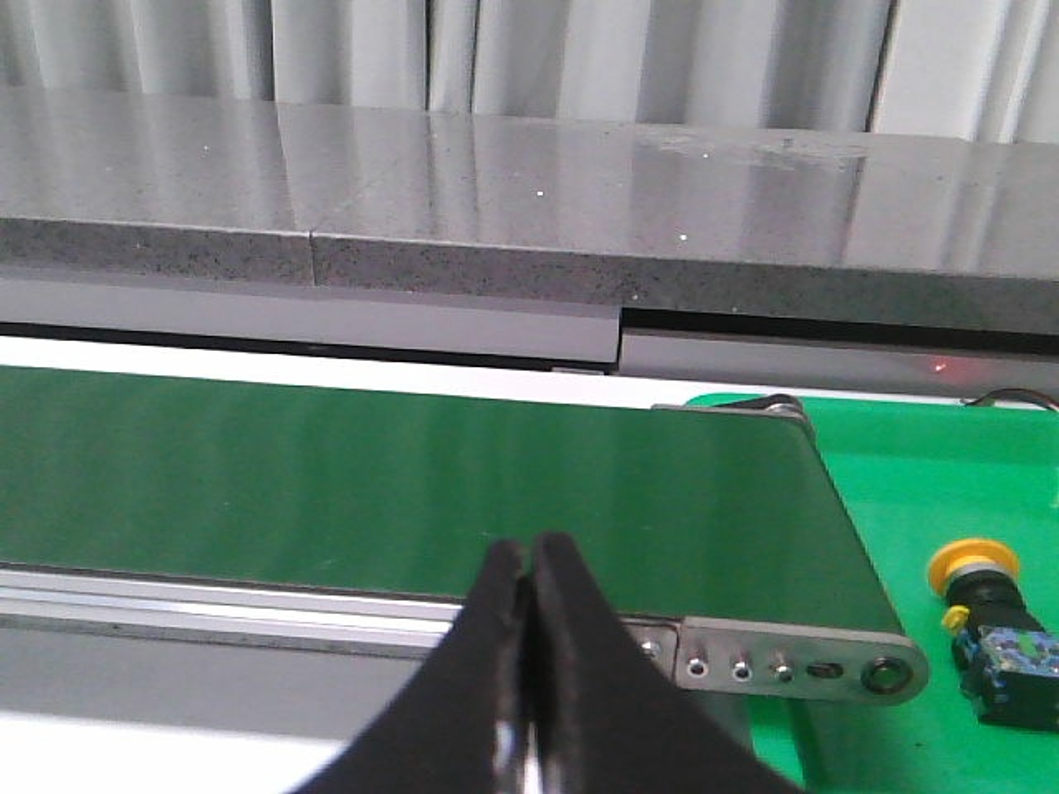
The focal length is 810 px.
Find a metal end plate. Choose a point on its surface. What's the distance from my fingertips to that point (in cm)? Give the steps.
Where the fingertips would meet: pixel (544, 601), depth ≈ 11.7 cm
Metal end plate: pixel (793, 657), depth ≈ 27.0 cm
Ahead = object depth - fingertip depth = 27.0 - 11.7 = 15.3 cm
Right of the fingertips ≈ 8.6 cm
Down from the fingertips ≈ 6.0 cm
Total distance = sqrt(ahead^2 + right^2 + down^2) = sqrt(15.3^2 + 8.6^2 + 6.0^2) = 18.5 cm
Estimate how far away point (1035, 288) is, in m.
0.544
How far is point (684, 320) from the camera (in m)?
0.593
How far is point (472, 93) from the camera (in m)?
1.108
